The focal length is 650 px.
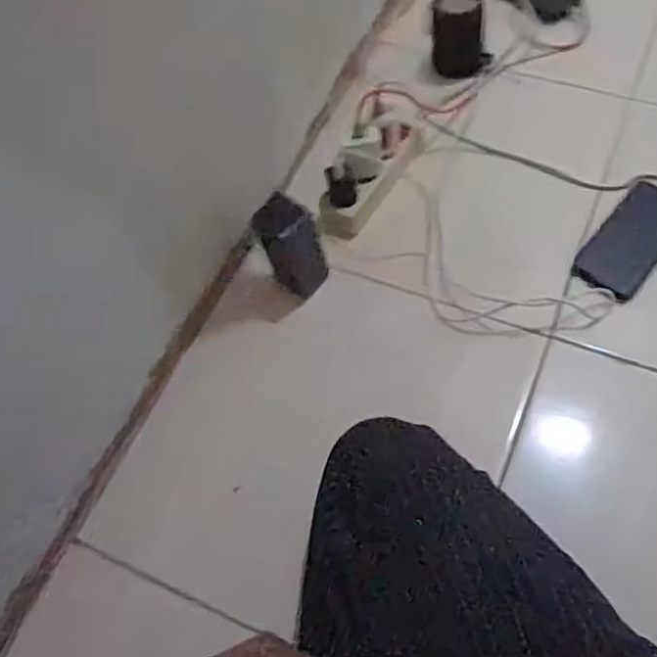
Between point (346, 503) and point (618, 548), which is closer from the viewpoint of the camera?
point (346, 503)

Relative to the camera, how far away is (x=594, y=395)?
0.681m

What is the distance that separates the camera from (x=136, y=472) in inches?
28.98

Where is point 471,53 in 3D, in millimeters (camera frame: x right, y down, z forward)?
(198, -383, 878)

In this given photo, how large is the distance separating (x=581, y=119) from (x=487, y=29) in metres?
0.216

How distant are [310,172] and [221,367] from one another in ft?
1.053

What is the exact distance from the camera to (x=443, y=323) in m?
0.746

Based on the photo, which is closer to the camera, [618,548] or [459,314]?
[618,548]

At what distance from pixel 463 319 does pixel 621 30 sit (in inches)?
20.99

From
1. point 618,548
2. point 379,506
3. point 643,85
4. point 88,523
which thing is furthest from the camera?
point 643,85

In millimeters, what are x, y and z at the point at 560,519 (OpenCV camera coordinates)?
(242, 199, 663)

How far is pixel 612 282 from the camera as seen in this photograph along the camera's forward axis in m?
0.737

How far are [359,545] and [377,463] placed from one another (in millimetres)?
69

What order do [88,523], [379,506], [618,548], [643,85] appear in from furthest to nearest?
[643,85] → [88,523] → [618,548] → [379,506]

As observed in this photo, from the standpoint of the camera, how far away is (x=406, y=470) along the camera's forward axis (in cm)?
56.0

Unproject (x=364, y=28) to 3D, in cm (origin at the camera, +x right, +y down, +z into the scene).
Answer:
(5.3, -44.0, 94.1)

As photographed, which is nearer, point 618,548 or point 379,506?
point 379,506

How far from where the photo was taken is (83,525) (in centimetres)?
71.8

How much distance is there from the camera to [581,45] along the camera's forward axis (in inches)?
35.68

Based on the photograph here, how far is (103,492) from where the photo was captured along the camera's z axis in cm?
72.9

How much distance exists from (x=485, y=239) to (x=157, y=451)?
1.476ft

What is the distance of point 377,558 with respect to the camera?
0.542 meters
